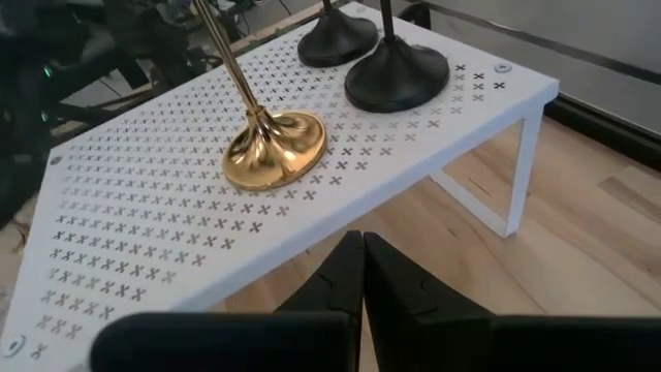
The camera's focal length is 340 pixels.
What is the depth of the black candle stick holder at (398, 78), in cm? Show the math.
Actual size ≈ 4.7 cm
Opposite edges: (374, 54), (444, 86)
Size in pixels = sqrt((444 - 374)^2 + (86 - 54)^2) = 77 px
Distance = focal length * actual size / size in pixels = 340 * 4.7 / 77 = 20.8 cm
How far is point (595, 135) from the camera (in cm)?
33.5
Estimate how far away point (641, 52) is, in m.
1.617
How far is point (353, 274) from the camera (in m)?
0.073
